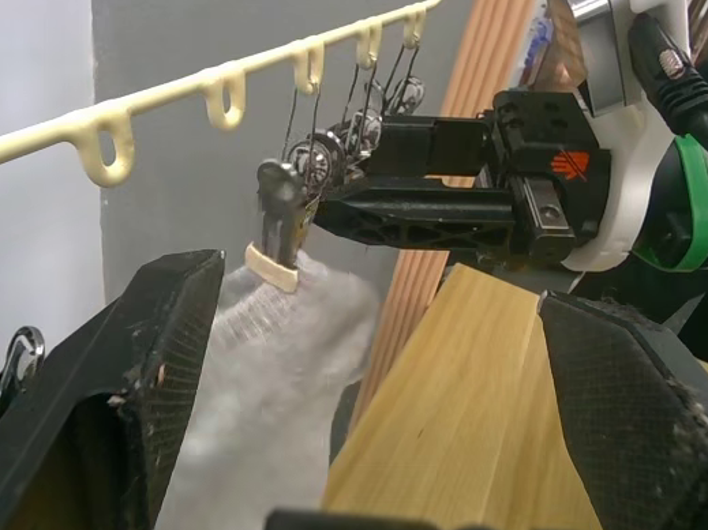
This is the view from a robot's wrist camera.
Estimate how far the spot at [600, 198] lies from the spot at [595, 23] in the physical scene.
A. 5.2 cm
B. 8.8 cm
A
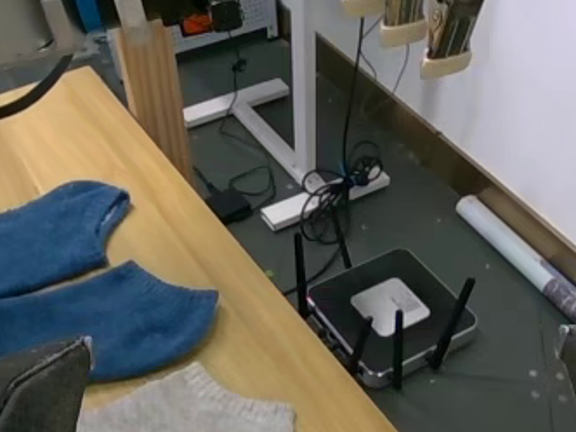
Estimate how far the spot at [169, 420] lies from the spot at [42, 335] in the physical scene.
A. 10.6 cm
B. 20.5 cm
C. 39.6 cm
A
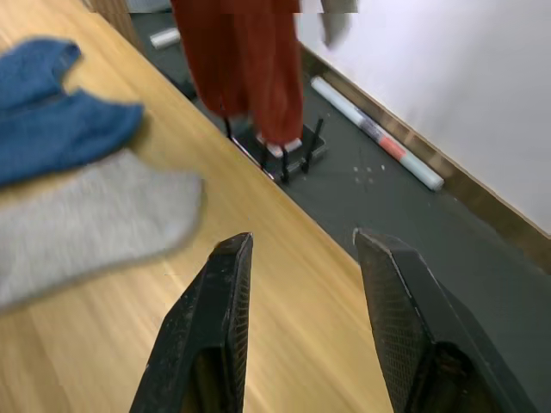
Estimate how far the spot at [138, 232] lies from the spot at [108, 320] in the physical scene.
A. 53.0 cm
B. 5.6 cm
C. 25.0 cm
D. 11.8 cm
B
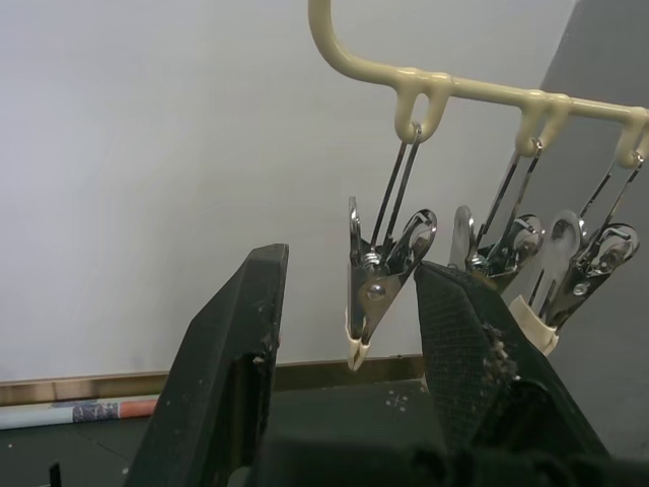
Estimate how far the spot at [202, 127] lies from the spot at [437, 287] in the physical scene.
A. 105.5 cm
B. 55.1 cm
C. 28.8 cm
B
